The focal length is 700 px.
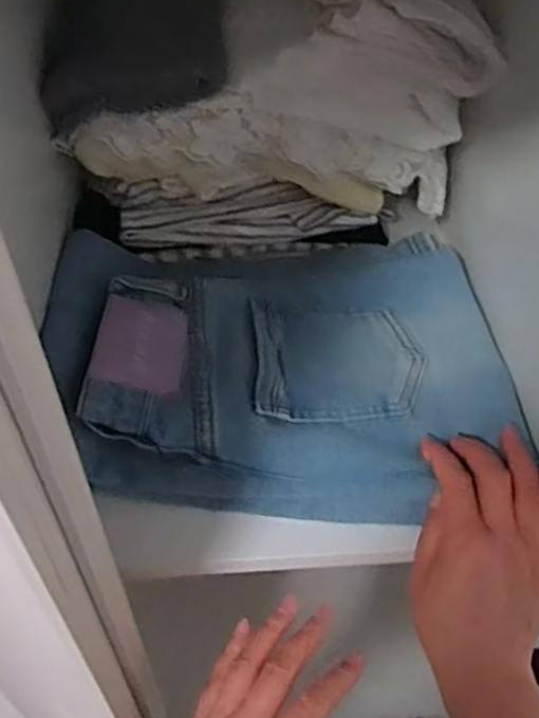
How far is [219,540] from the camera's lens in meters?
0.449

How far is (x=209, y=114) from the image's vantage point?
53.0cm

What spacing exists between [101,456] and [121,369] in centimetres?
5.9

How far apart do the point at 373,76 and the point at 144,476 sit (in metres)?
0.326

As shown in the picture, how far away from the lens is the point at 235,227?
58.9 centimetres

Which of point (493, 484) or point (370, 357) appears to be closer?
point (493, 484)

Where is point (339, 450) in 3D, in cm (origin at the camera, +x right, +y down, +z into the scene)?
(4.7, 6.1, 46.2)

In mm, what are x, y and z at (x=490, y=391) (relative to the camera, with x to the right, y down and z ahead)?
(160, 24, 498)

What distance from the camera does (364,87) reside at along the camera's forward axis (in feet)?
1.693

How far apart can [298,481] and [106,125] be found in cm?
29.5

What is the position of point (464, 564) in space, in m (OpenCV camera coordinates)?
(0.116, 0.121, 0.405)

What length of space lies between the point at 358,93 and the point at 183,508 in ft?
1.062

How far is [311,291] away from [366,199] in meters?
0.098

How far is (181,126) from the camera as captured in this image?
1.746ft

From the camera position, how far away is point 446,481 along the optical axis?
0.436 meters

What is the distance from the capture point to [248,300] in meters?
0.548

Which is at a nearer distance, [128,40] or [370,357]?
[370,357]

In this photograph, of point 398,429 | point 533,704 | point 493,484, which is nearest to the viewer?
point 533,704

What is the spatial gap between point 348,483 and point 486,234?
260 millimetres

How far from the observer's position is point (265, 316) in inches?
20.98

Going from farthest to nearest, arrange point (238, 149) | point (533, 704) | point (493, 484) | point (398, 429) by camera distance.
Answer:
point (238, 149), point (398, 429), point (493, 484), point (533, 704)

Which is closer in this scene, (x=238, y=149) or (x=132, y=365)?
(x=132, y=365)

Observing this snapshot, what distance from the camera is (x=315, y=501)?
456 millimetres
